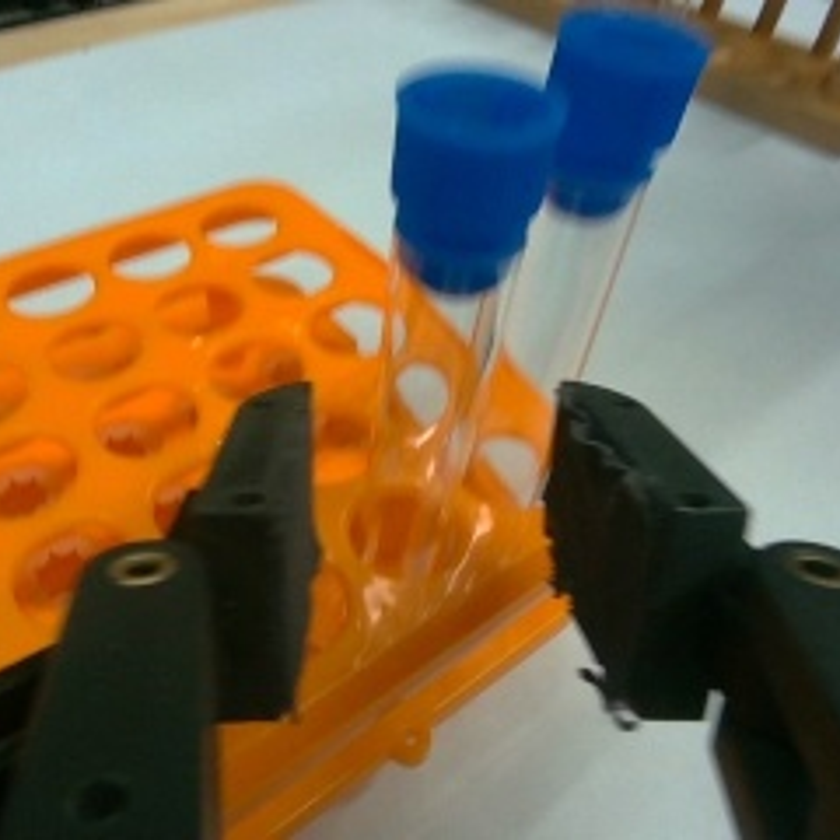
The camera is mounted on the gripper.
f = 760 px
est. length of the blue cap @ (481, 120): 2.2 cm
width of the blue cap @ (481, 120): 1.5 cm
